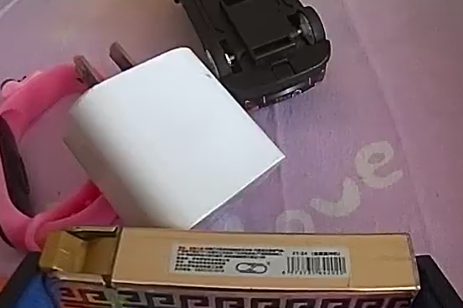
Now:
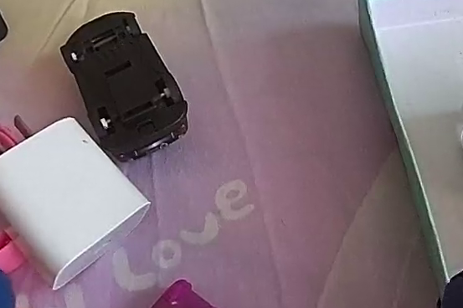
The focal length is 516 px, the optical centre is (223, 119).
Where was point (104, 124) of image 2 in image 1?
[227, 60]
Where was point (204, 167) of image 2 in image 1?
[340, 123]
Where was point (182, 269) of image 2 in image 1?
hidden
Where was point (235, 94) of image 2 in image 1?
[370, 42]
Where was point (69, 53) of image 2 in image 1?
out of view
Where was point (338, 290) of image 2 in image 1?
out of view
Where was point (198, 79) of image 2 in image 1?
[324, 21]
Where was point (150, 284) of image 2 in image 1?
hidden
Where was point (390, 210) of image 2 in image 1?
out of view
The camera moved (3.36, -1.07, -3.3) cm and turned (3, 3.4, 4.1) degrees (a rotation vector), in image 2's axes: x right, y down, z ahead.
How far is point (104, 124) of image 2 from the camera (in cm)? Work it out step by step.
Same point in image 1: (227, 60)
Lens distortion: small
Corrected for the turn = (227, 60) rotated by (-3, -3.4, -4.1) degrees = (193, 88)
Disparity in x = 193 - 104 = 89 px
Pixels from centre = 193 - 223 = -30 px
Depth = (focal length * move right - pixels from centre * move ahead) / disparity = (516 * 3.36 - (-30) * (-3.3)) / 89 = (1733.76 - 99) / 89 = 1634.76 / 89 = 18.4 cm
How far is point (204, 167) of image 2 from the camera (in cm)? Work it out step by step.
Same point in image 1: (340, 123)
Lens distortion: small
Corrected for the turn = (340, 123) rotated by (-3, -3.4, -4.1) degrees = (309, 143)
Disparity in x = 309 - 204 = 105 px
Pixels from centre = 309 - 223 = 86 px
Depth = (focal length * move right - pixels from centre * move ahead) / disparity = (516 * 3.36 - 86 * (-3.3)) / 105 = (1733.76 - (-283.8)) / 105 = 2017.56 / 105 = 19.2 cm
